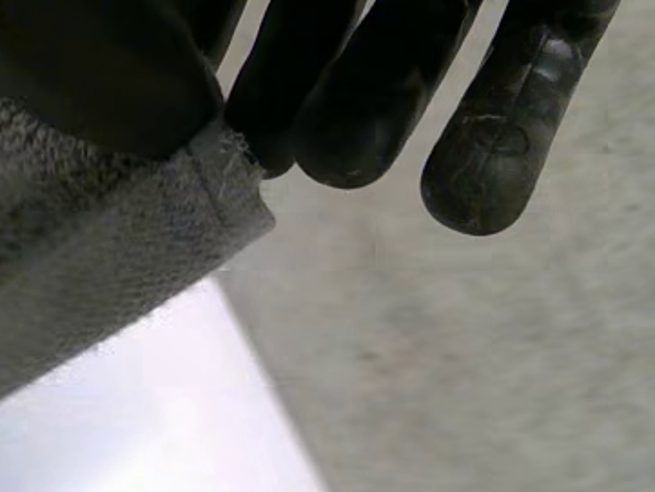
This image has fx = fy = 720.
Input: If I'm looking through this camera, how far away is the spot at pixel x=476, y=247?
Output: 64.2 centimetres
Input: Does the spot at pixel x=191, y=469 sit beyond the 30 centimetres mark from the camera?
Output: yes
Input: Which is at less depth: the spot at pixel x=309, y=285 or the spot at pixel x=162, y=418?
Output: the spot at pixel x=162, y=418
Input: Find the depth of the spot at pixel x=654, y=422.
Output: 61.8 centimetres
Input: Camera distance of the spot at pixel x=581, y=224?
Output: 61.4 centimetres
Input: Quick one: depth of the spot at pixel x=263, y=411?
Output: 69.0 centimetres
Input: What's the distance between the spot at pixel x=654, y=422 and the spot at pixel x=263, y=411?
Output: 33.7 centimetres
